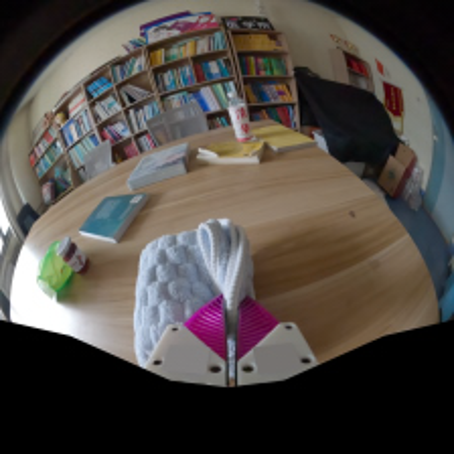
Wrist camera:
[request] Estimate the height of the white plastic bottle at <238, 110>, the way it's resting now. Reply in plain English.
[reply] The white plastic bottle at <238, 110> rises 7.8 in from the tabletop.
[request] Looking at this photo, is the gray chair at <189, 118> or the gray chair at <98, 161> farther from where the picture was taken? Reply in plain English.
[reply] Seen from the camera, of the gray chair at <189, 118> and the gray chair at <98, 161> the further one is the gray chair at <98, 161>.
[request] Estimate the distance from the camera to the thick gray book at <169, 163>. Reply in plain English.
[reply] The estimated depth of the thick gray book at <169, 163> from the camera is 21.0 in.
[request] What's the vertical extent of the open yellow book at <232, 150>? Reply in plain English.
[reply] The open yellow book at <232, 150> rises 1.7 in from the tabletop.
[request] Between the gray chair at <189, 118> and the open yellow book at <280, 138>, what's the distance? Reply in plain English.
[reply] The gray chair at <189, 118> and the open yellow book at <280, 138> sit about 39.3 in from each other.
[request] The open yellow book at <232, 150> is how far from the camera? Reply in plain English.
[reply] Seen from the camera, the open yellow book at <232, 150> lies at a depth of 21.5 in.
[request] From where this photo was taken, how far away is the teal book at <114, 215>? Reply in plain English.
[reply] The teal book at <114, 215> appears at a camera distance of 16.8 in.
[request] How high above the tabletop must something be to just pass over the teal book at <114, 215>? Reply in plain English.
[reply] Measured up from the tabletop, the highest point of the teal book at <114, 215> is at 0.8 in.
